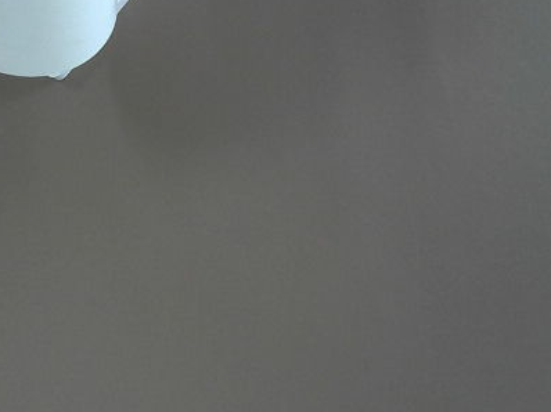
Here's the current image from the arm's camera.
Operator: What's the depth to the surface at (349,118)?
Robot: ~0.37 m
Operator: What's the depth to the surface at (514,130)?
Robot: ~0.38 m
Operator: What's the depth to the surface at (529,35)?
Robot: ~0.37 m
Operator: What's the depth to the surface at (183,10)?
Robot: ~0.35 m
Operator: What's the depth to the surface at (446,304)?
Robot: ~0.38 m
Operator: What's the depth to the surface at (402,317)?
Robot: ~0.38 m
